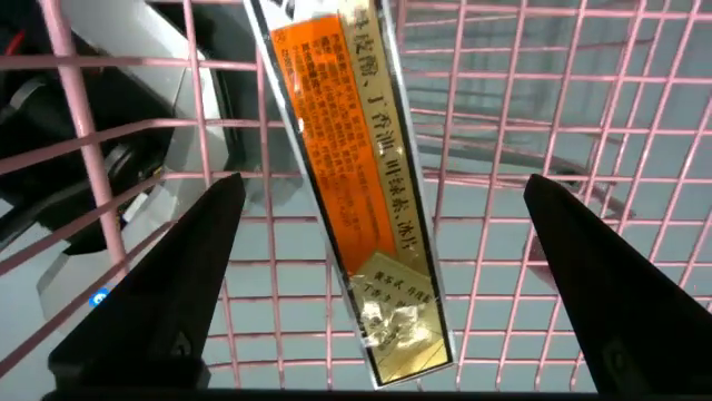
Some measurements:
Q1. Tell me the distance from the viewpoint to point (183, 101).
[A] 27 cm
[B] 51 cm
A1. B

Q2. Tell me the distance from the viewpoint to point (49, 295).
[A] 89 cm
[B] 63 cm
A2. B

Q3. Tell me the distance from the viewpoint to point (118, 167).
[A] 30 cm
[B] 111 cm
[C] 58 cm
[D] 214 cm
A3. C

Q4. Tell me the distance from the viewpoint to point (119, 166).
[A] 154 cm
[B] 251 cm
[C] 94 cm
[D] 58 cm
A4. D

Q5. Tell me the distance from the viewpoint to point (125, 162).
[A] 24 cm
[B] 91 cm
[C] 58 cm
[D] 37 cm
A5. C

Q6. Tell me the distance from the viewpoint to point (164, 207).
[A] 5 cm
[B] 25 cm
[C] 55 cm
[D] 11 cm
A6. C

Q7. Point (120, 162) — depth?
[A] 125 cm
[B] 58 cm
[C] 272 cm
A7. B

